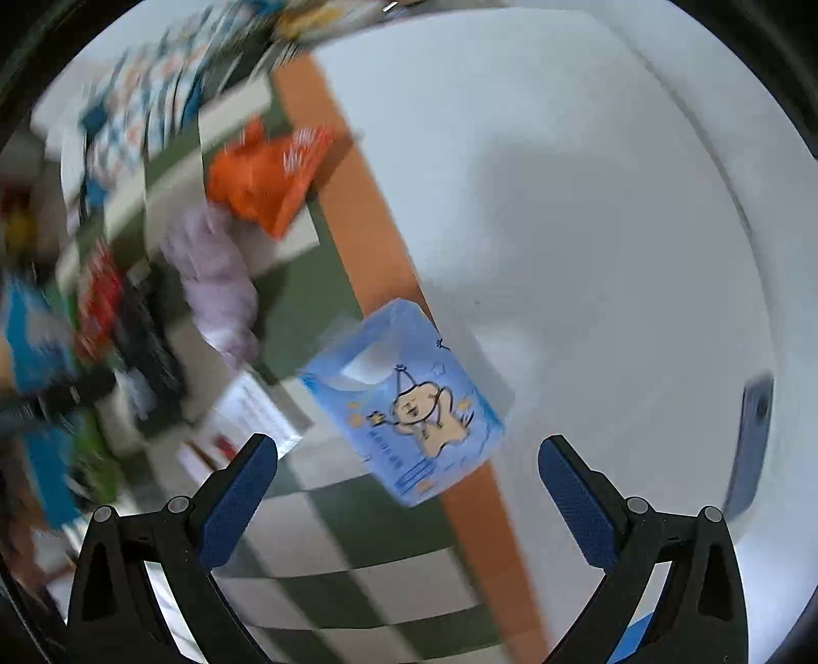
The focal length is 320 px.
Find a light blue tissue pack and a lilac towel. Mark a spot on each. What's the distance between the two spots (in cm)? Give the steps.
Light blue tissue pack: pixel (390, 383), depth: about 14.7 cm
Lilac towel: pixel (220, 291), depth: about 15.2 cm
Offset in the image plane: about 10.8 cm
Depth offset = 15.2 - 14.7 = 0.5 cm
Straight-line distance = sqrt(offset in the image plane^2 + depth offset^2) = sqrt(10.8^2 + 0.5^2) = 10.8 cm
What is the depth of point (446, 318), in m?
0.174
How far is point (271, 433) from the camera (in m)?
0.181
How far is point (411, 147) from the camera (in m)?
0.174
